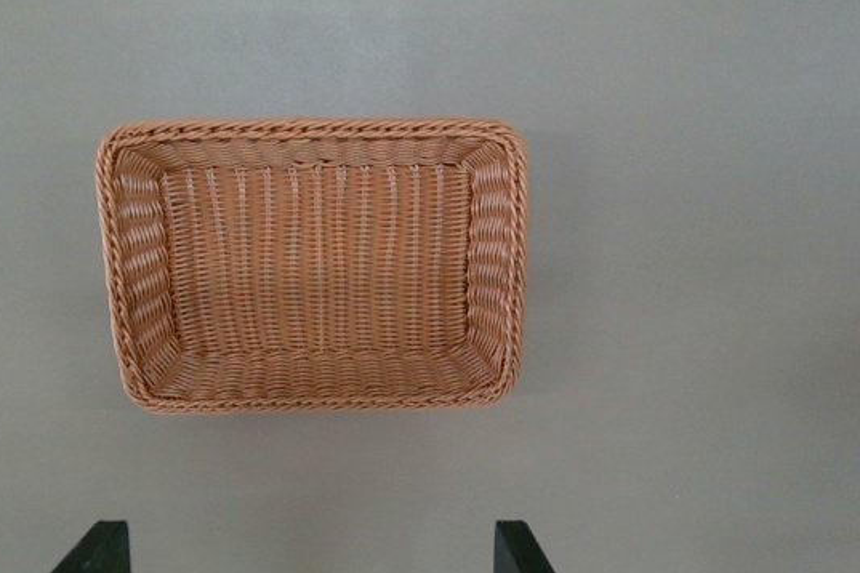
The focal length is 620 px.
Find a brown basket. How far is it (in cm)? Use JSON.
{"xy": [300, 261], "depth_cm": 56.7}
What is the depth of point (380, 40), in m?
0.525
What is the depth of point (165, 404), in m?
0.537
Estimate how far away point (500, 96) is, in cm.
53.9
